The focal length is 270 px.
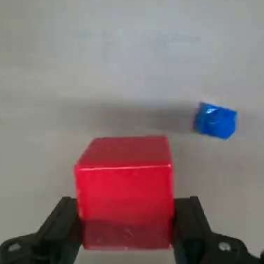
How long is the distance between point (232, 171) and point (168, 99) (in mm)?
115

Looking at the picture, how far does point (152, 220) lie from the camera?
0.406 ft

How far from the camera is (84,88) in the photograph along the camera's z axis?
30.4cm

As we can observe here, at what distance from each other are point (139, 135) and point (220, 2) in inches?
6.70

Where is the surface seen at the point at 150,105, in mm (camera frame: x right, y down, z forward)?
(22, -30, 304)

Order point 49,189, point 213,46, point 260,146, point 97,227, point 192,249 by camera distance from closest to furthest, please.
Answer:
point 192,249, point 97,227, point 213,46, point 260,146, point 49,189

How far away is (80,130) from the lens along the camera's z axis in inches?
12.39

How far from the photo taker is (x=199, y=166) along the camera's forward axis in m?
0.316

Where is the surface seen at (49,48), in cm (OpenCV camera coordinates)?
(-9.0, -9.2, 29.7)

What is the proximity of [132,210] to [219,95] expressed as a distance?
0.214 m

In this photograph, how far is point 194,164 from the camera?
31.6cm

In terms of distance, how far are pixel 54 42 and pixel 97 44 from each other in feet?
0.155

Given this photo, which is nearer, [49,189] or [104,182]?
[104,182]

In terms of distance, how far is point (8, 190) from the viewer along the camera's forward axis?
335 mm

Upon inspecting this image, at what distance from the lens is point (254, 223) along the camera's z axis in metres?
0.328

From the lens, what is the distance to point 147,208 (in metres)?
0.123
